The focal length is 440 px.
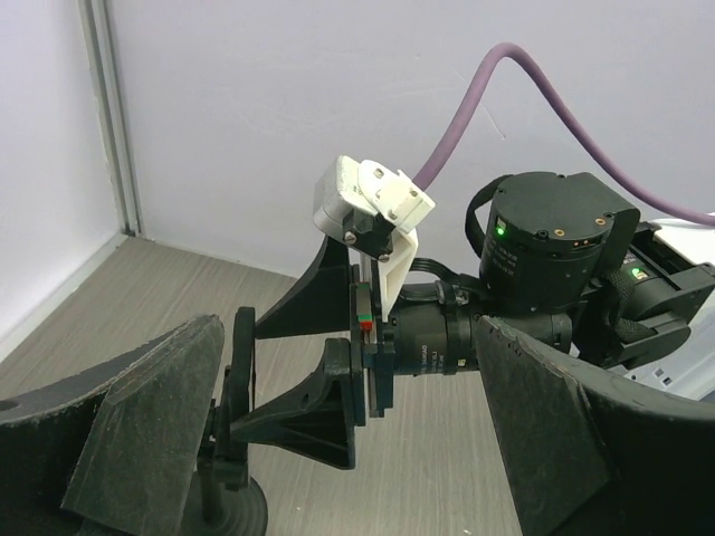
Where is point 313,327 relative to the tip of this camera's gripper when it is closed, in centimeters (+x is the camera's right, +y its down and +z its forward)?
(-3.1, 2.5, 18.6)

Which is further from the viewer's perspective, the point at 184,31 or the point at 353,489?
the point at 184,31

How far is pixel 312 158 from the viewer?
0.698 meters

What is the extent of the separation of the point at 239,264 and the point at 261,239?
0.210ft

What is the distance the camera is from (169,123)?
701 millimetres

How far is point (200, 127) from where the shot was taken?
69.8 cm

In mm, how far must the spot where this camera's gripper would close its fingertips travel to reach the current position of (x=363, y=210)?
66

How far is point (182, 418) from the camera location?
114 mm

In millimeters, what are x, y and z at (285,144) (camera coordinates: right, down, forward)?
(-115, -199, 692)

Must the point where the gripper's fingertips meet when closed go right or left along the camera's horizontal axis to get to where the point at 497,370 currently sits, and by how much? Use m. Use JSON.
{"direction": "right", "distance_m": 0.044}

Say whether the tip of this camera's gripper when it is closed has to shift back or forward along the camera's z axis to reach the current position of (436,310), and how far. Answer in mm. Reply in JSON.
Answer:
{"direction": "forward", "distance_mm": 103}

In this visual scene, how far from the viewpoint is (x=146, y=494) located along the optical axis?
9.4 cm

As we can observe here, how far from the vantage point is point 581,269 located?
21.1cm

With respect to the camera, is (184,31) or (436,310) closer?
(436,310)

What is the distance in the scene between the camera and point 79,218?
699mm

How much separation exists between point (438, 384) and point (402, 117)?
1.302 ft

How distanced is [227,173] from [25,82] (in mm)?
286

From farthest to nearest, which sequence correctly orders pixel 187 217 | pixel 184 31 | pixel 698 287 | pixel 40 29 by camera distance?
pixel 187 217, pixel 184 31, pixel 40 29, pixel 698 287

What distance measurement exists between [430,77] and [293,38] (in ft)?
0.645

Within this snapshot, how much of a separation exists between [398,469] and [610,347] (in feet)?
1.196

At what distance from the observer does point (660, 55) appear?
54.3 centimetres

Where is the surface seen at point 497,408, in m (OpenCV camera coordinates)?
(0.041, 0.041, 0.129)

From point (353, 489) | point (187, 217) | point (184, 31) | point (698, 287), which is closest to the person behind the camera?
point (698, 287)

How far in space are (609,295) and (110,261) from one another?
0.729 meters

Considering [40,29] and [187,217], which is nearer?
[40,29]

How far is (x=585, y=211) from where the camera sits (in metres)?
0.206

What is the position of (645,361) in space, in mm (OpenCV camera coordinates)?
(171, 54, 259)
